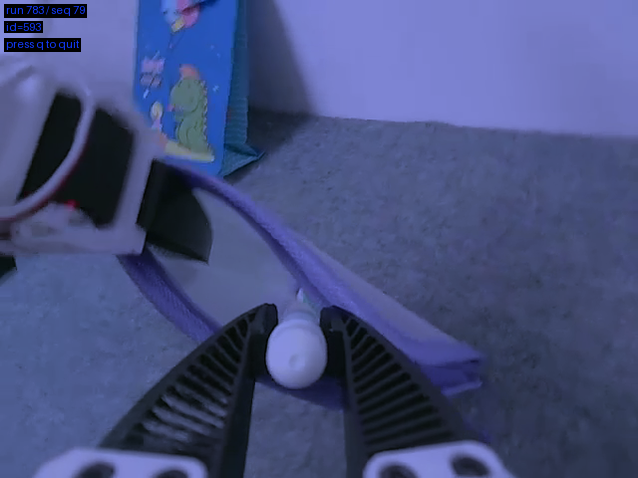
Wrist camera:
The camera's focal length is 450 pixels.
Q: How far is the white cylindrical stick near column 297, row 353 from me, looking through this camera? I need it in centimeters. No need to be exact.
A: 11cm
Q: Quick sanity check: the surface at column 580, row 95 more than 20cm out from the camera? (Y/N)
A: Y
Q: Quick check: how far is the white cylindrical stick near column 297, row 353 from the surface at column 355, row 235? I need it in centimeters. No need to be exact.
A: 31cm
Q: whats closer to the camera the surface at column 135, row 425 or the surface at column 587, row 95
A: The surface at column 135, row 425
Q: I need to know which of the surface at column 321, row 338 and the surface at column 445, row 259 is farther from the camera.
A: The surface at column 445, row 259
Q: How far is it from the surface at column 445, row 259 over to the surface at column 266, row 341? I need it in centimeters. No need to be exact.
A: 27cm
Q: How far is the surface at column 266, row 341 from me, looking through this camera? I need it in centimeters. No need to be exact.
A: 11cm
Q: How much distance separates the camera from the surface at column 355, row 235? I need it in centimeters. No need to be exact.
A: 41cm
